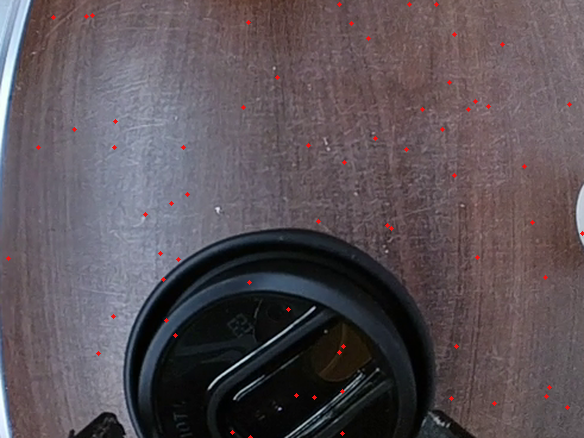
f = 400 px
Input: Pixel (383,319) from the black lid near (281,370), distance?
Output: Roughly 2.7 centimeters.
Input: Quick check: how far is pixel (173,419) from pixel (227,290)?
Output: Roughly 3.8 centimeters.
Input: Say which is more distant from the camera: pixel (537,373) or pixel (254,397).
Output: Pixel (537,373).
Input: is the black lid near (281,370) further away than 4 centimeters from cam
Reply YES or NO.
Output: YES.
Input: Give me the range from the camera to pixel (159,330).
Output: Roughly 9.3 centimeters.
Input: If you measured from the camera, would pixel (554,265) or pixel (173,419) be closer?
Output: Pixel (173,419).
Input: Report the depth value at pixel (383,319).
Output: Roughly 9.0 centimeters.
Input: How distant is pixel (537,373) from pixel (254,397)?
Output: Roughly 20.6 centimeters.
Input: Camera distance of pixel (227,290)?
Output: Roughly 9.2 centimeters.
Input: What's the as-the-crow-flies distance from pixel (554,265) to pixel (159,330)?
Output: Roughly 23.0 centimeters.
